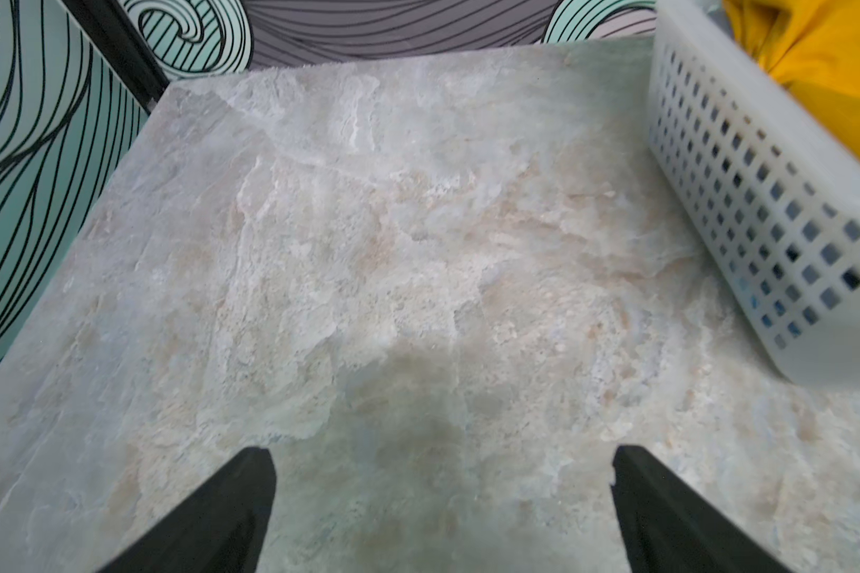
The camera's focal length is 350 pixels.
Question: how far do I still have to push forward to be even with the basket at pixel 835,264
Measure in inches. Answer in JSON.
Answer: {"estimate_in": 1.9}

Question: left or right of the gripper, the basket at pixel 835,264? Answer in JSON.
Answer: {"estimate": "right"}

